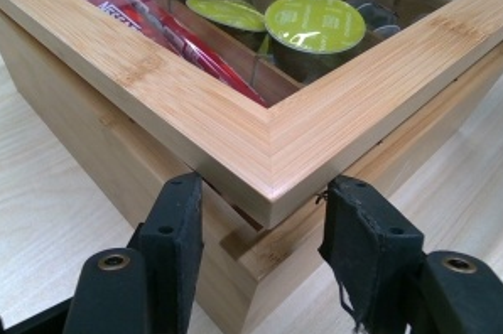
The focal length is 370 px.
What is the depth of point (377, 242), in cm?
7.1
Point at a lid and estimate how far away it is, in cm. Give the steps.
Position in the image: (313, 21)
Endpoints: (265, 13), (363, 33)
Size in pixels = √((363 - 265)² + (33 - 13)²) = 100 px
Physical size ≈ 5.2 cm
Distance = focal length · physical size / size in pixels = 370 · 5.2 / 100 = 19.2 cm
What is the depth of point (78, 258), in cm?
18.6
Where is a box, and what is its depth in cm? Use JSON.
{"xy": [149, 122], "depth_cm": 10.7}
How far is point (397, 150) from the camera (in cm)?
14.2
